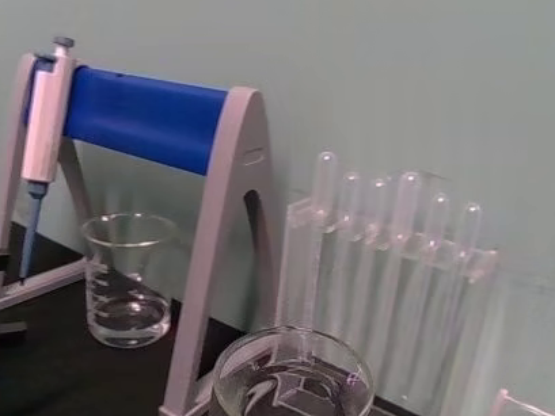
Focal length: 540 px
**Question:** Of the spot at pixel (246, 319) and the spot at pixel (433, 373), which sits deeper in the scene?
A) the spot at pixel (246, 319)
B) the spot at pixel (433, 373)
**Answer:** A

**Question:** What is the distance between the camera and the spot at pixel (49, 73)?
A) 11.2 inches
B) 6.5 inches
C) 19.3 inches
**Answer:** C

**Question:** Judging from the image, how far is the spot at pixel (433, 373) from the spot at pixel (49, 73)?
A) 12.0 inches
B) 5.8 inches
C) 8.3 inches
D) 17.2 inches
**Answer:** D

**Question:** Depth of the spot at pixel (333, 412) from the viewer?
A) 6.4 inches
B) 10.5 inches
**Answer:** A

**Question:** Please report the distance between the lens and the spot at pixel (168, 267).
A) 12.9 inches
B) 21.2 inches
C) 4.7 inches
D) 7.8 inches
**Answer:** B

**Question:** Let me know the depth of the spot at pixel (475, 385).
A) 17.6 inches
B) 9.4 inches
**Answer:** A

